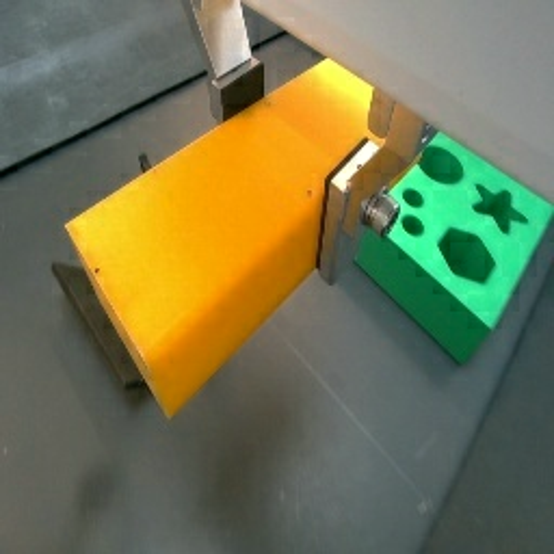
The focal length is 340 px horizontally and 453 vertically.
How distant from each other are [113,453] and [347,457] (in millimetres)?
182

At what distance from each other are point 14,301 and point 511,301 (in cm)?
49.9

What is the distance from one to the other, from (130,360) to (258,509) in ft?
0.430

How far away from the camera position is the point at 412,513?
252 mm

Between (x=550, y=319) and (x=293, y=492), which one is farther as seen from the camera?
(x=550, y=319)

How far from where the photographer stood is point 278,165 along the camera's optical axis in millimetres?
126

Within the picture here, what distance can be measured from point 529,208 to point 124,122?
493mm

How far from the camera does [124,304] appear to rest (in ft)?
0.316

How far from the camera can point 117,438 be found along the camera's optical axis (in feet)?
0.865

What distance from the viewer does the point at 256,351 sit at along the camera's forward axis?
30.7 centimetres

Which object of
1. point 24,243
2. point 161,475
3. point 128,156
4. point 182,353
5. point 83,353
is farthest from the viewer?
point 128,156

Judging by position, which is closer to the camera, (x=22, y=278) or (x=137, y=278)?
(x=137, y=278)

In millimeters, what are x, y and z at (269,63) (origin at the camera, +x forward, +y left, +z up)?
(558, 2, 265)

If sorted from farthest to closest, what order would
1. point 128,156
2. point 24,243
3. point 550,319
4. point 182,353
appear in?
point 128,156
point 24,243
point 550,319
point 182,353

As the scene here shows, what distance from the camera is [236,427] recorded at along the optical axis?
0.274 m

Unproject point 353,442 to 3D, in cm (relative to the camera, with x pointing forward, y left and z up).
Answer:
(27.4, -6.8, -10.2)

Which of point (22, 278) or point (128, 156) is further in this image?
point (128, 156)

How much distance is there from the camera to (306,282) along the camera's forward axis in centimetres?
34.9

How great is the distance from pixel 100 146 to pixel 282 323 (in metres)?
0.299

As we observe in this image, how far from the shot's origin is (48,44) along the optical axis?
0.415 metres

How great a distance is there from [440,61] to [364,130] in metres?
0.077

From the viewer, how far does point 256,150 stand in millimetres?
130

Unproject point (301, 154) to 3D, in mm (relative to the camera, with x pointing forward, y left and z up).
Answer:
(129, -12, 35)
